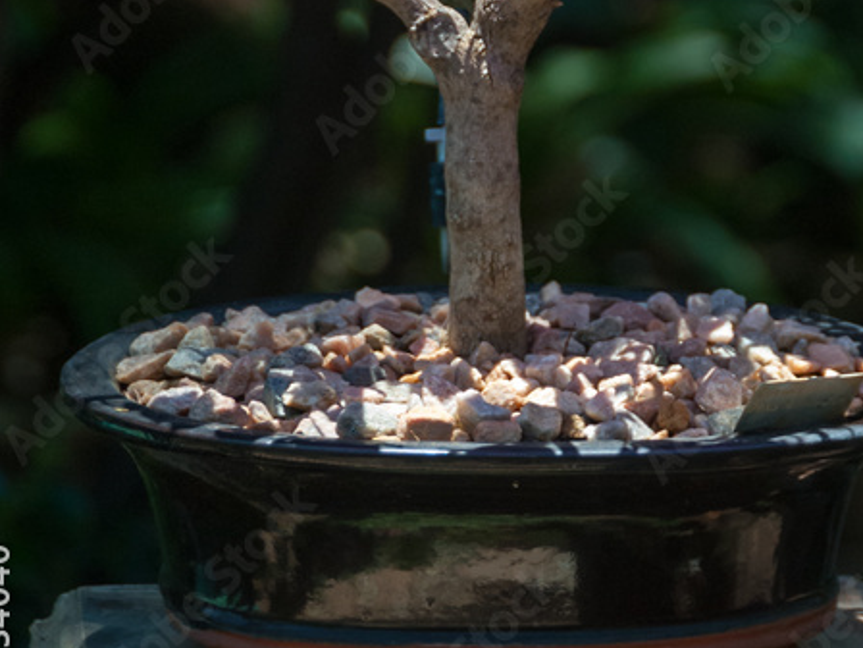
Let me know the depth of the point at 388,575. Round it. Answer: Around 116 cm.
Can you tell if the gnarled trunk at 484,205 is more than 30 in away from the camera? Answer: Yes.
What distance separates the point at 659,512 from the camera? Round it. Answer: Around 115 cm.
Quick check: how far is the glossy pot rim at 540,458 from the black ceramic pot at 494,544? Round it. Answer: Around 6 cm.
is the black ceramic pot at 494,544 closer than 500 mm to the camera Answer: No.
